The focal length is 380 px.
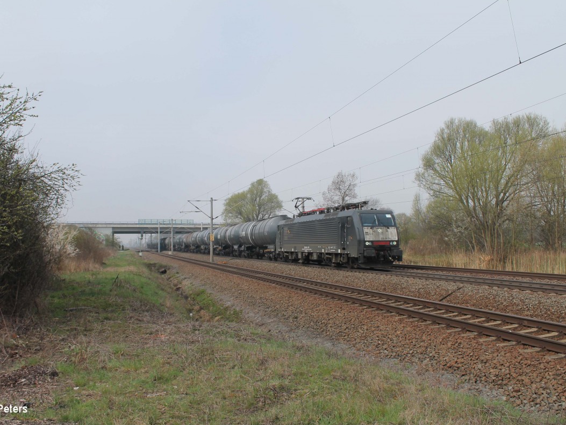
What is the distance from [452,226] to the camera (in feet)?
87.5

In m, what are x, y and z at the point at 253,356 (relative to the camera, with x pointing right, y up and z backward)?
(-0.46, -2.25, -5.92)

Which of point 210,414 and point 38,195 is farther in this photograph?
point 38,195

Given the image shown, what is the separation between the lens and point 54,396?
168 inches

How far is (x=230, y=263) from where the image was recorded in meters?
30.6

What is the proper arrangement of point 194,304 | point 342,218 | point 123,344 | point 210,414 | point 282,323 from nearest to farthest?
point 210,414, point 123,344, point 282,323, point 194,304, point 342,218

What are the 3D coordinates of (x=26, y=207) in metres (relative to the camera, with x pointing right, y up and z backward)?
(-4.93, 0.09, -7.22)

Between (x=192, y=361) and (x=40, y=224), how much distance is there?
4934 millimetres

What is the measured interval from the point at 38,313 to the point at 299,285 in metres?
8.49

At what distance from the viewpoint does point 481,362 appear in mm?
5818

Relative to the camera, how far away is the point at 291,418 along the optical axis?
3.72 meters

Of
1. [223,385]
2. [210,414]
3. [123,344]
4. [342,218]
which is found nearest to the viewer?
[210,414]

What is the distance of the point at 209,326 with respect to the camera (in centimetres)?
872

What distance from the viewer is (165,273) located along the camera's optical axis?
30826mm

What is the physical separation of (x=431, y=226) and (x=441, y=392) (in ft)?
90.0

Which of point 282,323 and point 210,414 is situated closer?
point 210,414

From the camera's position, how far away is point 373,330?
8.01 meters

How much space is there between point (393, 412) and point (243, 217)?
6442 cm

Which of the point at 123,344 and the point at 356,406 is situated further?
the point at 123,344

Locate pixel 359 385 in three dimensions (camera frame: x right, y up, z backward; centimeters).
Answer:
(94, -213, -465)

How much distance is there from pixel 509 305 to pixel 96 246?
29.2 metres

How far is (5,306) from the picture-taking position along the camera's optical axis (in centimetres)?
726

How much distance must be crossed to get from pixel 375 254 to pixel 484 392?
43.3ft
